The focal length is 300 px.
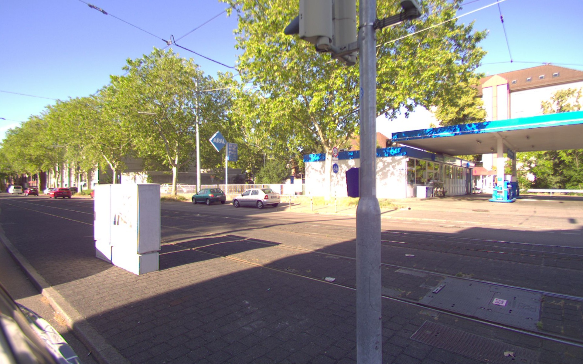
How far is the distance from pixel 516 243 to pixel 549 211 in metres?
11.0

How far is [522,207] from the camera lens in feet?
55.2

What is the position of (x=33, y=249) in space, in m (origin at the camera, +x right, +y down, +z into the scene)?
(-5.85, 1.53, 6.99)

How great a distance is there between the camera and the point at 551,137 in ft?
72.1

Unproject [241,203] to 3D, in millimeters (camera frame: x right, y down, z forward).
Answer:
(-3364, 1614, 22520)

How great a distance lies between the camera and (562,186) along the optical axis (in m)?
43.2

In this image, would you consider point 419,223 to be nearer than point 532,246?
No

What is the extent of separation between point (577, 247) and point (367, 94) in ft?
24.8

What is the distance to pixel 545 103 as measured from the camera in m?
44.6

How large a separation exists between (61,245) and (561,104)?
58.2 metres

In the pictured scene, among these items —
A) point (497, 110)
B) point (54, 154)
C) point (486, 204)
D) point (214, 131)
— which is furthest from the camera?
point (54, 154)

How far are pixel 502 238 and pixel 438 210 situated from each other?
31.3 feet

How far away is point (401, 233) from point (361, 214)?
8145mm

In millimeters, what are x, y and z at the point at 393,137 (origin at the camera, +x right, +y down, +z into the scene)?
(8160, -3229, 23130)

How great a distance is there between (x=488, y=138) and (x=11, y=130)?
79527mm

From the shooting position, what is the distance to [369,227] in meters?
9.80

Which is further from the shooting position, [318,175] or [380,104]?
[318,175]

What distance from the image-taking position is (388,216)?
15.4m

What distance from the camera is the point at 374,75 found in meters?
1.94

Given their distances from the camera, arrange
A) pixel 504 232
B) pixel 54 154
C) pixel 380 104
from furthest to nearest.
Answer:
1. pixel 54 154
2. pixel 504 232
3. pixel 380 104

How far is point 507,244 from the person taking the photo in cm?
686

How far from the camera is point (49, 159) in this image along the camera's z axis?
59.3m

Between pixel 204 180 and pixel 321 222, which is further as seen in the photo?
pixel 204 180
